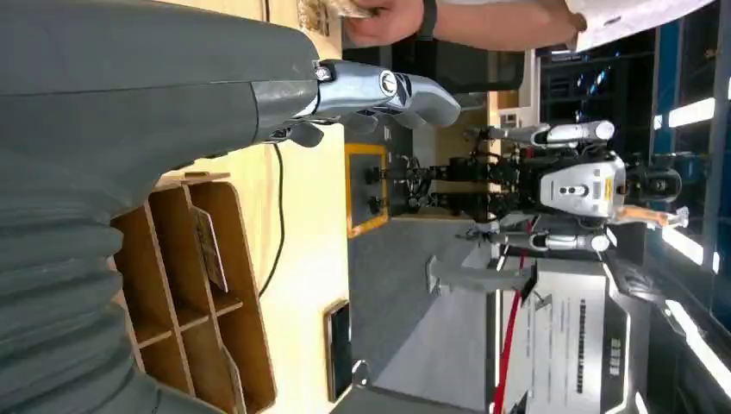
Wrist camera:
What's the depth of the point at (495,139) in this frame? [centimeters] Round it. It's 214 cm away.
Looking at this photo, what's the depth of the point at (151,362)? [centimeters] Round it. About 27 cm.
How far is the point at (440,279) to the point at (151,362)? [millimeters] Roughly 4269 mm.
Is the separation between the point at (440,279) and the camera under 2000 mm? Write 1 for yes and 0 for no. 0
